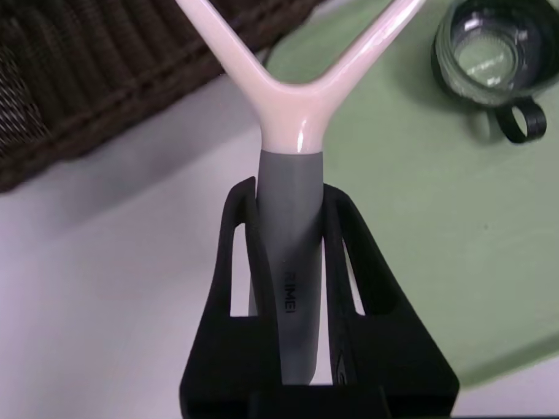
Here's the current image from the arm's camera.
* **deeper of point (265, 310) and point (499, 32):** Point (499, 32).
* **depth to point (266, 16):** 20 cm.
* **distance from camera to point (480, 253):** 27 cm.
* **point (309, 49) distance from lens:** 29 cm.
* **point (491, 172) z-depth:** 27 cm.
* **point (474, 130) depth value:** 27 cm.
* **distance from point (266, 16) to point (265, 310):** 16 cm.
* **point-to-point distance point (309, 49)–point (480, 253):** 19 cm.
